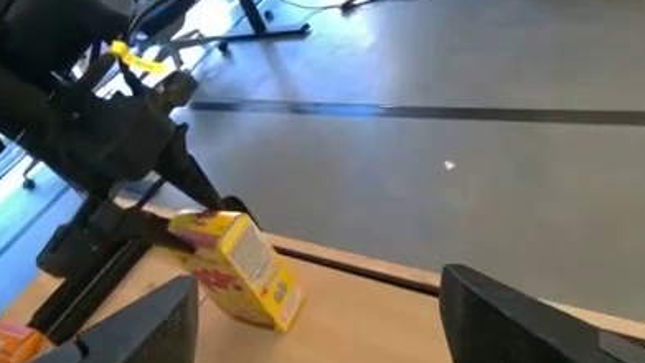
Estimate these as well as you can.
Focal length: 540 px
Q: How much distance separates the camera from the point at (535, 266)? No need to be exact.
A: approx. 5 feet
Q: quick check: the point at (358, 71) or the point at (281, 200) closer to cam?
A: the point at (281, 200)
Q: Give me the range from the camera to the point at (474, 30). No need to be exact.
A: approx. 9 feet
